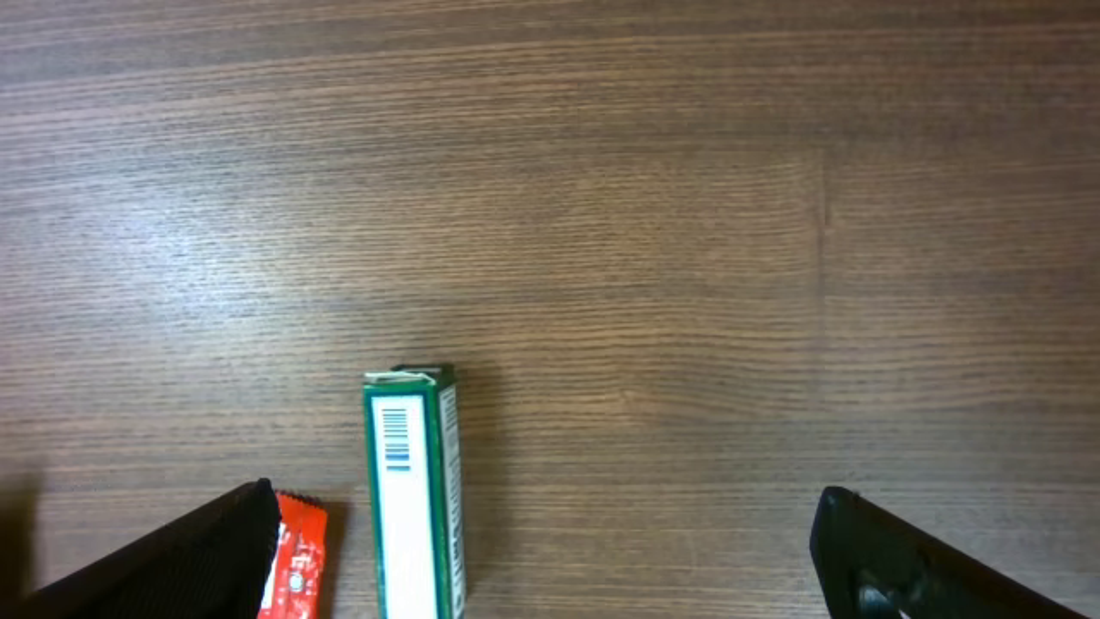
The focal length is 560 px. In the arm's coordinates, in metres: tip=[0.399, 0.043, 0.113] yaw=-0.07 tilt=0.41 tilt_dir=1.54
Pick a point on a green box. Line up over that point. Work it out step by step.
Green box: at (409, 406)
Where the gripper would land: (550, 392)
Error right in the image: about -0.047 m
Error up in the image: about 0.000 m
Image right, in the arm's axes = (cos(yaw), sin(yaw)) = (cos(-0.07), sin(-0.07)) = (0.998, -0.070)
Image up, in the arm's axes = (-sin(yaw), cos(yaw)) = (0.070, 0.998)
Move = error right * image right + error up * image up = -0.047 * (0.998, -0.070) + 0.000 * (0.070, 0.998) = (-0.047, 0.003) m
Goal = tip + move = (0.399, 0.043) + (-0.047, 0.003) = (0.352, 0.046) m
Length of the move = sqrt((-0.047)^2 + 0.003^2) = 0.047 m
Lined up already (within 0.02 m)? 0.047 >= 0.02, so no
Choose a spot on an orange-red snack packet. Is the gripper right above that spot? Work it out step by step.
Orange-red snack packet: at (293, 590)
Where the gripper would land: (550, 392)
Error right in the image: about -0.099 m
Error up in the image: about -0.077 m
Image right, in the arm's axes = (cos(yaw), sin(yaw)) = (cos(-0.07), sin(-0.07)) = (0.998, -0.070)
Image up, in the arm's axes = (-sin(yaw), cos(yaw)) = (0.070, 0.998)
Move = error right * image right + error up * image up = -0.099 * (0.998, -0.070) + (-0.077) * (0.070, 0.998) = (-0.104, -0.070) m
Goal = tip + move = (0.399, 0.043) + (-0.104, -0.070) = (0.295, -0.027) m
Length of the move = sqrt((-0.104)^2 + (-0.070)^2) = 0.125 m
Lined up (within 0.02 m)? 0.125 >= 0.02, so no
